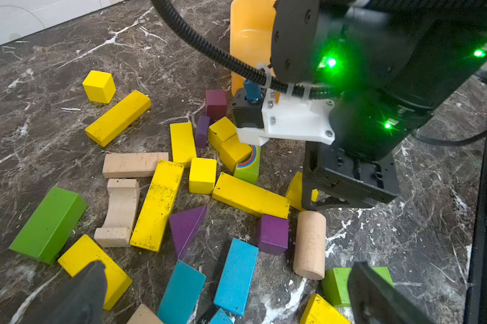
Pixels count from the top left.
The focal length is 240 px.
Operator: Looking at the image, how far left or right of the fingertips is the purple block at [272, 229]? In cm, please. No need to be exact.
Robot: Right by 5 centimeters
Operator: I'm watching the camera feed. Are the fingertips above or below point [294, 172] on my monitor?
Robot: Below
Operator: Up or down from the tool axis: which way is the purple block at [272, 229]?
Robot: Down
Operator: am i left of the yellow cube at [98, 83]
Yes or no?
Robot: No
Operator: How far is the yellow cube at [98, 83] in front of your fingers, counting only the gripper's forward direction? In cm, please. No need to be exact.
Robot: ~27 centimeters
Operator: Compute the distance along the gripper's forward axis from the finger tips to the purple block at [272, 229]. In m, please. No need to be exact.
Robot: ~0.12 meters
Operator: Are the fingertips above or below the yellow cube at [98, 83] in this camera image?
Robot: Below
